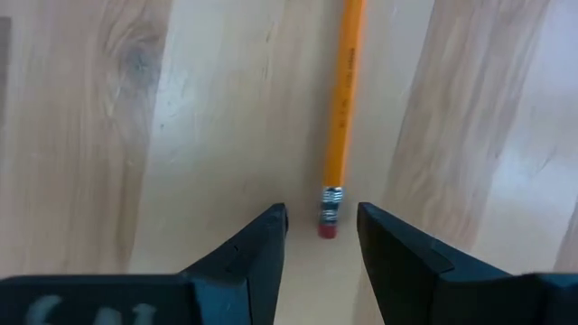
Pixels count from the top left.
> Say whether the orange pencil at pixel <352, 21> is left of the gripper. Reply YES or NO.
NO
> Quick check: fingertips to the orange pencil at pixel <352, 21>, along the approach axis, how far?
1.4 cm
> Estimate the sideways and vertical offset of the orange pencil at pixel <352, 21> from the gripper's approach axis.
right: 1.1 cm, up: 6.8 cm
